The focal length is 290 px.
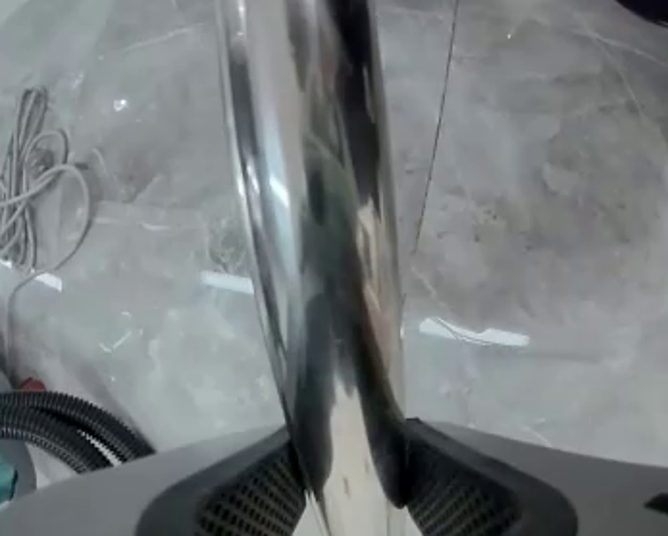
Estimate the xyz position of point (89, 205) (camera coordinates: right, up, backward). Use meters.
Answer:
(-0.266, 0.070, -0.265)

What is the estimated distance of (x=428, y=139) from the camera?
0.645 feet

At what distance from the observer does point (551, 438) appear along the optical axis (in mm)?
191

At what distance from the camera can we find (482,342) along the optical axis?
20.0 centimetres

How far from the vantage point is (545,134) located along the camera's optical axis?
7.00 inches

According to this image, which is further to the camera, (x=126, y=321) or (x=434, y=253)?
(x=126, y=321)

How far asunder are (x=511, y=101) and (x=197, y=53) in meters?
0.274

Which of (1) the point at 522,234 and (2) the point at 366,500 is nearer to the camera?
(2) the point at 366,500

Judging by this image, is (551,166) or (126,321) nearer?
(551,166)

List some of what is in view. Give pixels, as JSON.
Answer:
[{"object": "steel wand", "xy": [307, 170]}]

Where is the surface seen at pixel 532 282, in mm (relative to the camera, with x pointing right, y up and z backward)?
(146, -10, -189)

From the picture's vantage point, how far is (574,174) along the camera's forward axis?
6.90 inches

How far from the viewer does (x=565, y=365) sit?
18.6 centimetres

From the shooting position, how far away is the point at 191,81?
9.07 inches

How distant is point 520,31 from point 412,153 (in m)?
0.144

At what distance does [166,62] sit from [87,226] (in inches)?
7.46

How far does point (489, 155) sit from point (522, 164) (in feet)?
0.085

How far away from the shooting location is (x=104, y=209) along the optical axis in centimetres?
26.1
